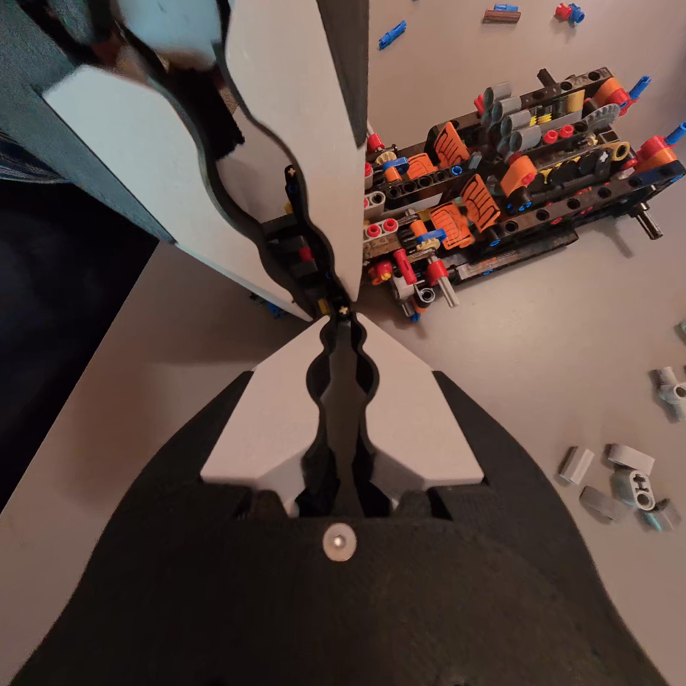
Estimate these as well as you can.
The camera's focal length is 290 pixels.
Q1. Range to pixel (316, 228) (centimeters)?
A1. Roughly 10.0 centimeters from the viewpoint.

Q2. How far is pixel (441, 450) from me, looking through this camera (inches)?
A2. The depth is 2.7 inches.

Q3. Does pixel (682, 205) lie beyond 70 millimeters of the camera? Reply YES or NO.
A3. YES

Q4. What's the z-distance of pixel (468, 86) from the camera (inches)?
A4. Close to 7.6 inches.

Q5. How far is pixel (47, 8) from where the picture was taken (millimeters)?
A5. The camera is 63 millimeters from pixel (47, 8).

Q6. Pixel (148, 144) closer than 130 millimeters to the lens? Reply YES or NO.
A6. YES

